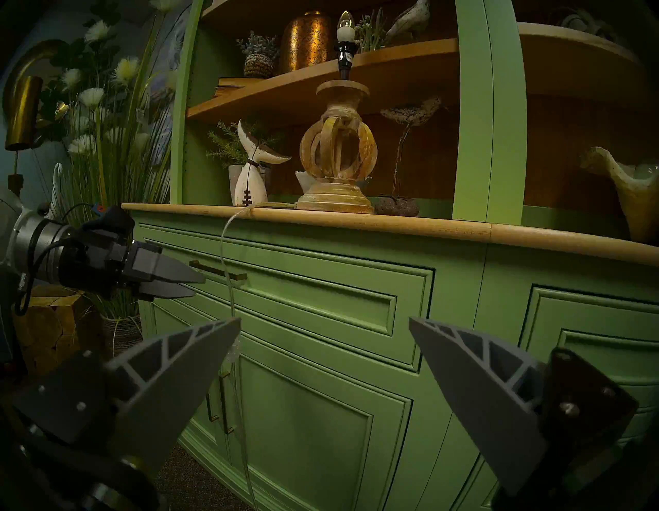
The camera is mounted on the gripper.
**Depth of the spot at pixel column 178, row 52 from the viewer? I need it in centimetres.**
Roughly 117.6 cm.

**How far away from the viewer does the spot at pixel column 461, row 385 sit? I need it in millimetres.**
I'd say 73 mm.

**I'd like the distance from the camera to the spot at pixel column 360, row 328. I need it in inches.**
Around 13.5 in.

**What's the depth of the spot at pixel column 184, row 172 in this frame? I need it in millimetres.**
816 mm from the camera.

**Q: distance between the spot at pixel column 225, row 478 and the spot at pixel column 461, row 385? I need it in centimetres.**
About 86.2 cm, straight-line.

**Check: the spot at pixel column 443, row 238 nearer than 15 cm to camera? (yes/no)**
no

